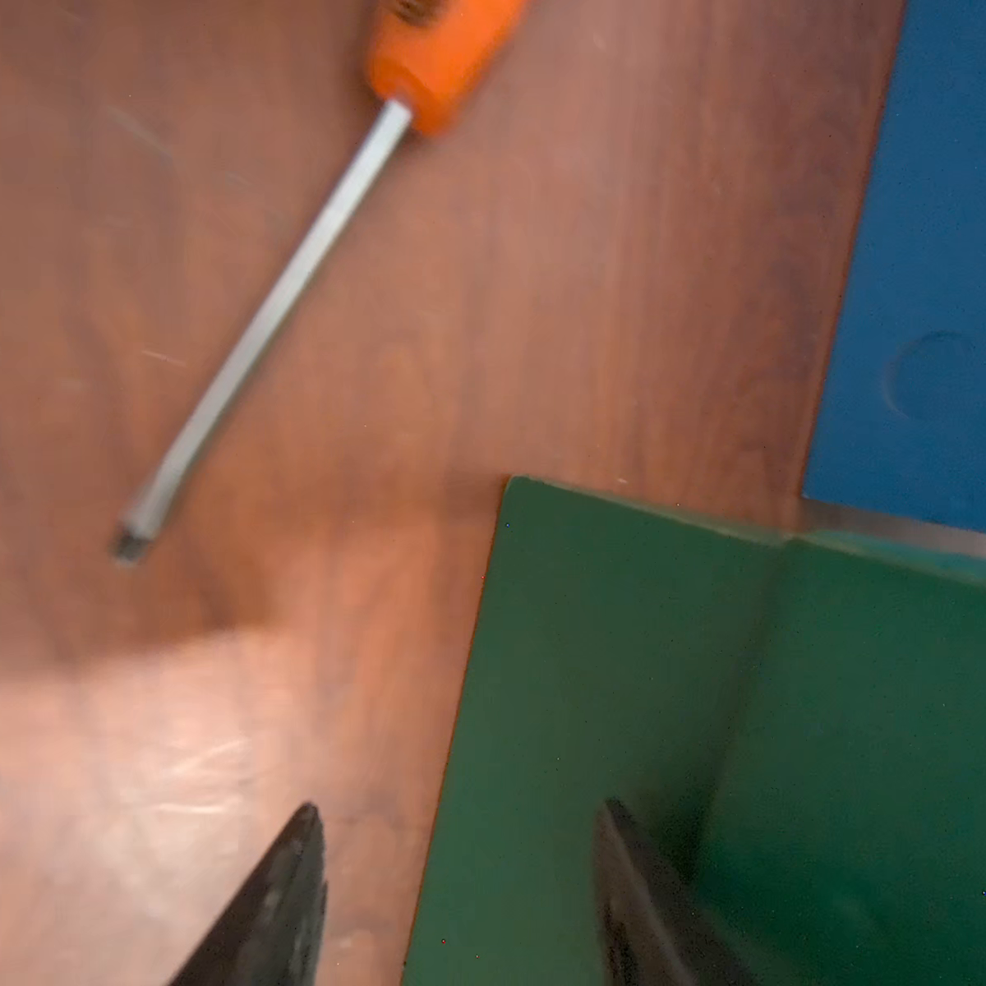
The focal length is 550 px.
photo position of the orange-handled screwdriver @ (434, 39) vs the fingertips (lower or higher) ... higher
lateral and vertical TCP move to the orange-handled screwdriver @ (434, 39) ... left: 0.2 inches and up: 4.4 inches
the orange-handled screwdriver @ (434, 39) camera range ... 3.9 inches
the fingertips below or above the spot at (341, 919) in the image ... above
